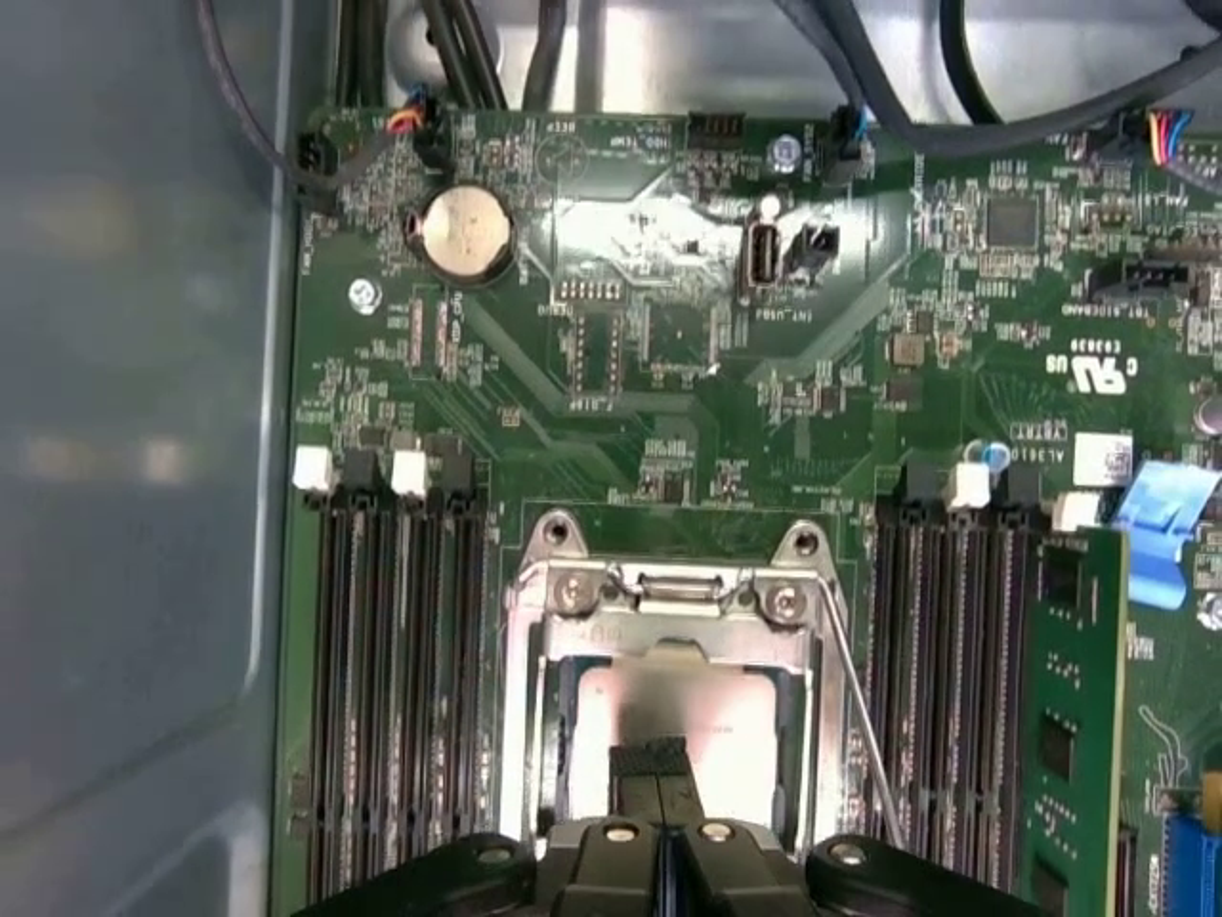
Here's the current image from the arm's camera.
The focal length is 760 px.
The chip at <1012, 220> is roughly 11 mm across.
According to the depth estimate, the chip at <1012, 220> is 169 mm from the camera.
